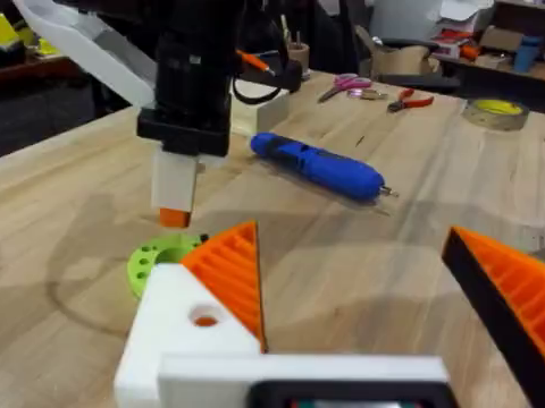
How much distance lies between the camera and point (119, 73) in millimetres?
287

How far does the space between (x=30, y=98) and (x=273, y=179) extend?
10.892 feet

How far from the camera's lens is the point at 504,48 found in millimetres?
2540

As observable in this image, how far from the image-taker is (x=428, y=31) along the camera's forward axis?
2.429 metres

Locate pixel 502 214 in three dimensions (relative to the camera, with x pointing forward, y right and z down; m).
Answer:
(0.527, 0.286, 0.014)

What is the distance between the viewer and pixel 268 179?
0.568 meters

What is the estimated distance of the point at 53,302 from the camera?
36.5cm

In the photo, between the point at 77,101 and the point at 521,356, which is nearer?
the point at 521,356

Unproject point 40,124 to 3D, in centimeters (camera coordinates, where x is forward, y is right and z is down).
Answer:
(275.6, -157.9, -54.4)

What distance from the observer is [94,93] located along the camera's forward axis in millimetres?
1968

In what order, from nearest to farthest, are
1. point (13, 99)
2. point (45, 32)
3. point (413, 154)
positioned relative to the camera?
point (45, 32) → point (413, 154) → point (13, 99)

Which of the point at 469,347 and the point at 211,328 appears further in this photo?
the point at 469,347

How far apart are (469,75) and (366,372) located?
8.760ft

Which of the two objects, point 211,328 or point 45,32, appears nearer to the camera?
point 211,328

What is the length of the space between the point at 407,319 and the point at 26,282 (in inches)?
13.93

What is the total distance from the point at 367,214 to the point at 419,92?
1.704 ft

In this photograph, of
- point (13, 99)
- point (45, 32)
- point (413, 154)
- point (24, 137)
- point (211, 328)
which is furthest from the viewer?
point (13, 99)

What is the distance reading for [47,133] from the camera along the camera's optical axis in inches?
103.73

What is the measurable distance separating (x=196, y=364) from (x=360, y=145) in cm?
61.4

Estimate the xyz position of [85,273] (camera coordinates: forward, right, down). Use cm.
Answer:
(39.6, -18.2, 6.8)

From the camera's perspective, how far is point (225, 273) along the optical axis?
16.4 centimetres

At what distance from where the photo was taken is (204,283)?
157 mm

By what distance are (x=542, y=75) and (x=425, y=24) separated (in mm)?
675
